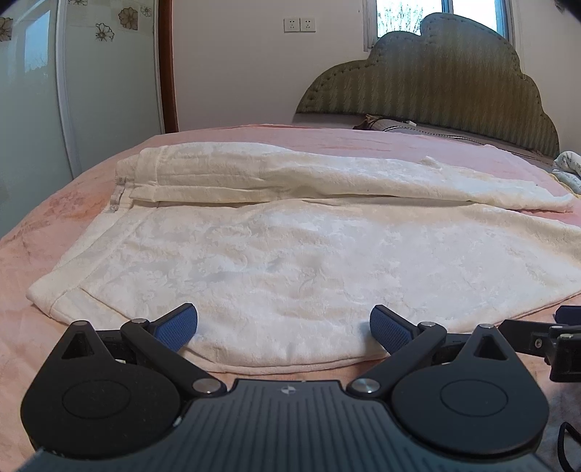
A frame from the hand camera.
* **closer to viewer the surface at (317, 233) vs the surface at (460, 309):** The surface at (460, 309).
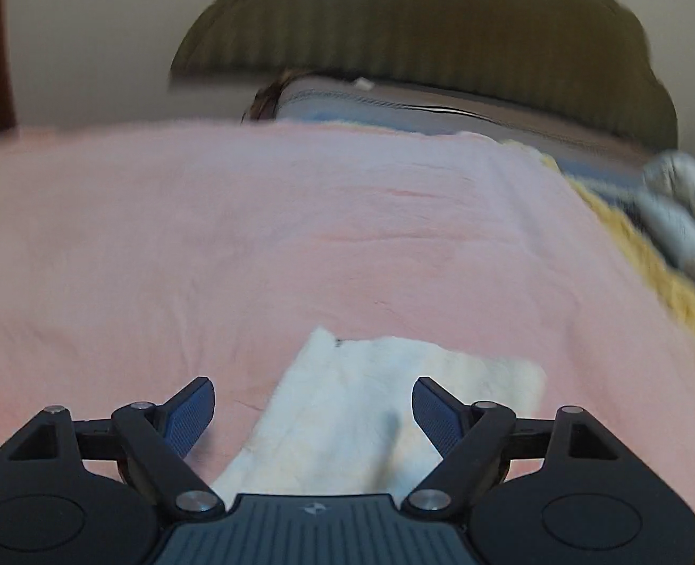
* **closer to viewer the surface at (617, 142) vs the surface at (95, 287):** The surface at (95, 287).
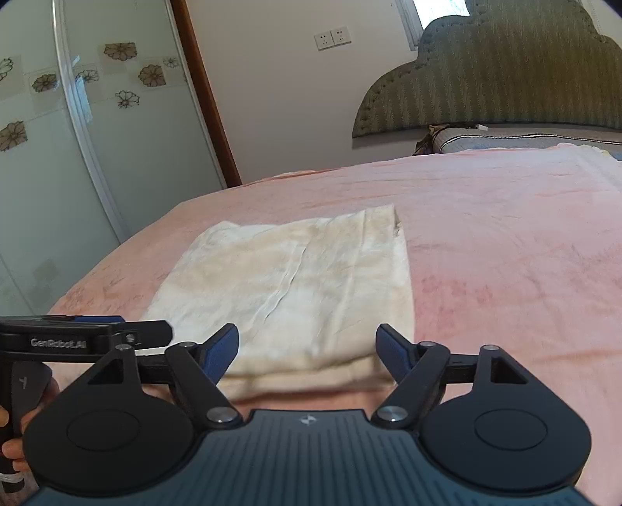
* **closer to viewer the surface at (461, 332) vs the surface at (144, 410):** The surface at (144, 410).
